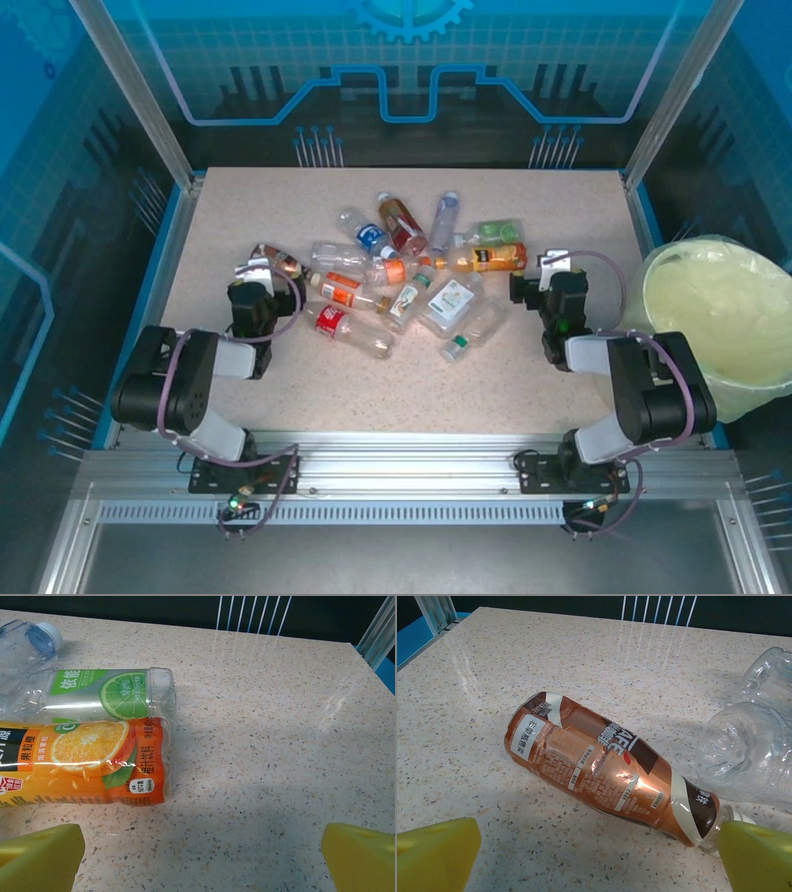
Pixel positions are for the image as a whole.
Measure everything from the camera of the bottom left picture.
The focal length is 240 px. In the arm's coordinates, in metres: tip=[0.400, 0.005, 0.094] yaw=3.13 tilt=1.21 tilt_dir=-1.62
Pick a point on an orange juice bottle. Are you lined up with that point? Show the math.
Orange juice bottle: at (81, 763)
Spot straight below the gripper: (188, 887)
Offset right in the image ≈ -0.069 m
Offset up in the image ≈ 0.051 m
Image right, in the arm's axes = (cos(yaw), sin(yaw)) = (cos(3.13), sin(3.13)) = (-1.000, 0.012)
Image up, in the arm's axes = (-sin(yaw), cos(yaw)) = (-0.012, -1.000)
Move = offset right * image right + offset up * image up = -0.069 * (-1.000, 0.012) + 0.051 * (-0.012, -1.000) = (0.068, -0.052) m
Target = tip + move = (0.400, 0.005) + (0.068, -0.052) = (0.468, -0.047) m
Distance to move = sqrt(0.068^2 + (-0.052)^2) = 0.086 m
Lined up (within 0.02 m)? 0.086 >= 0.02, so no
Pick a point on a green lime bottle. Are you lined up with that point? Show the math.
Green lime bottle: at (105, 695)
Spot straight below the gripper: (188, 887)
Offset right in the image ≈ -0.071 m
Offset up in the image ≈ 0.116 m
Image right, in the arm's axes = (cos(yaw), sin(yaw)) = (cos(3.13), sin(3.13)) = (-1.000, 0.012)
Image up, in the arm's axes = (-sin(yaw), cos(yaw)) = (-0.012, -1.000)
Move = offset right * image right + offset up * image up = -0.071 * (-1.000, 0.012) + 0.116 * (-0.012, -1.000) = (0.070, -0.117) m
Target = tip + move = (0.400, 0.005) + (0.070, -0.117) = (0.470, -0.112) m
Distance to move = sqrt(0.070^2 + (-0.117)^2) = 0.136 m
Lined up (within 0.02 m)? 0.136 >= 0.02, so no
